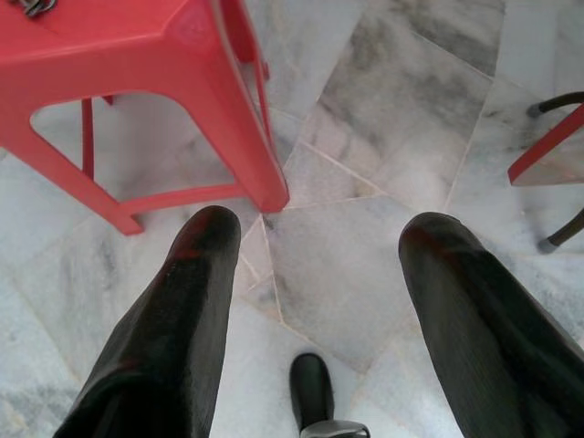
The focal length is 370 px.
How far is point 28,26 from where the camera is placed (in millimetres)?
295

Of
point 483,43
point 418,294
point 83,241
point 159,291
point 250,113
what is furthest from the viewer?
point 483,43

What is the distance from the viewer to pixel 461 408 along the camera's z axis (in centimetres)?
7.3

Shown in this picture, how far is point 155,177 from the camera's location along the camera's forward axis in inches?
29.35

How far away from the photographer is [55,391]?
0.66 metres

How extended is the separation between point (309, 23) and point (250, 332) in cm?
66.5

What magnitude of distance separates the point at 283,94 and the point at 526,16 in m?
0.56

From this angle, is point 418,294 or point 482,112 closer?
point 418,294

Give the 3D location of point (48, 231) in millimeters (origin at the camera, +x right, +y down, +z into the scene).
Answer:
(-484, 25, 727)

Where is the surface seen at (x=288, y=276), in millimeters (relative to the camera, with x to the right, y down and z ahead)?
(-12, 106, 684)

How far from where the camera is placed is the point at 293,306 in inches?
26.41

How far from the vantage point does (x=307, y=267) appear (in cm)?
68.6

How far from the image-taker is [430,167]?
726 millimetres

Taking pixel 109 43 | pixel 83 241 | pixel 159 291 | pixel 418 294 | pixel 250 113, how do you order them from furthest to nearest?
pixel 83 241
pixel 250 113
pixel 109 43
pixel 418 294
pixel 159 291

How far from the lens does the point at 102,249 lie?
2.339 ft

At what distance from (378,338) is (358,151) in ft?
1.16

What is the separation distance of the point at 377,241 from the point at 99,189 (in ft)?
1.54

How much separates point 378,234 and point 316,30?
0.47m

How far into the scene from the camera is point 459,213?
70.2 centimetres

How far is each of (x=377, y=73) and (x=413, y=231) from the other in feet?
2.51

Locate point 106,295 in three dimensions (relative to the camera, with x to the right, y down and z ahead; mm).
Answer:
(-352, 143, 692)

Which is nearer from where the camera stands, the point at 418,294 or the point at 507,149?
the point at 418,294
